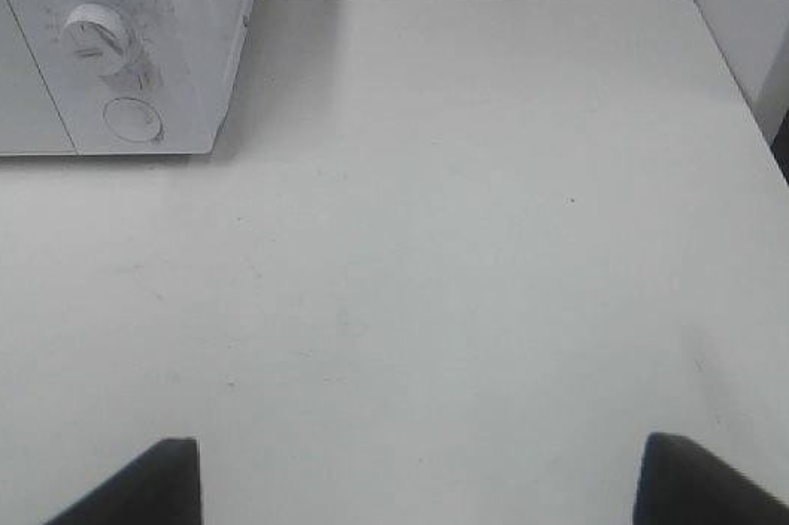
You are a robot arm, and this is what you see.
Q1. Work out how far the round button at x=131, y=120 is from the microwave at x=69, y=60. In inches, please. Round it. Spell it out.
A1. two inches

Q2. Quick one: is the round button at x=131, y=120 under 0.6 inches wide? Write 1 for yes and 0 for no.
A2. 0

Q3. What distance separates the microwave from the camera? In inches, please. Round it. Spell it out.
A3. eighteen inches

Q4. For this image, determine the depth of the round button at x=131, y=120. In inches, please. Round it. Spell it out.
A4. nineteen inches

